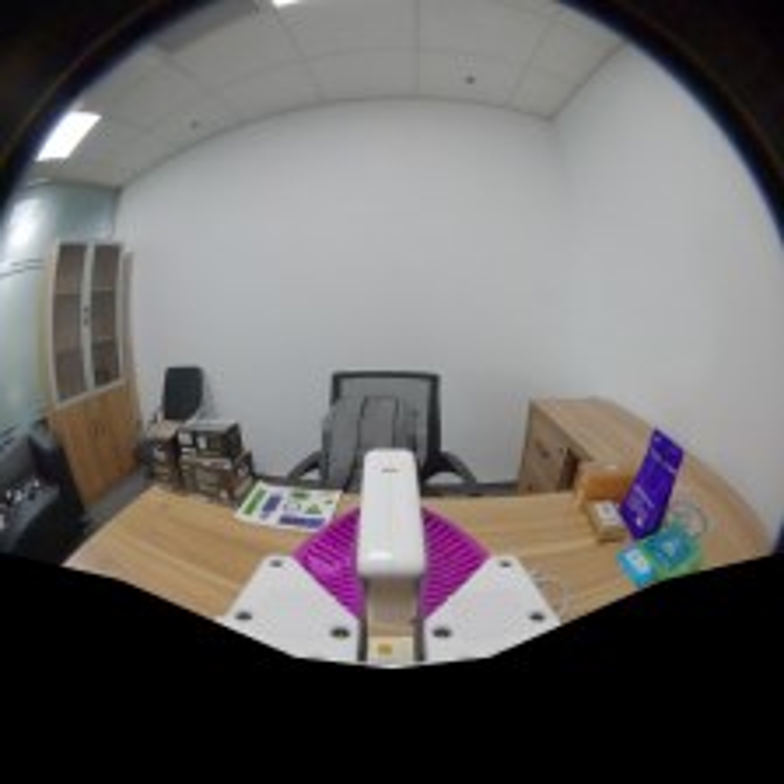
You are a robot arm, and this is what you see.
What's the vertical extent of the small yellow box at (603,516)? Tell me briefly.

Its top is 33 millimetres up.

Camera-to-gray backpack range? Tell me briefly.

Its depth is about 1010 millimetres.

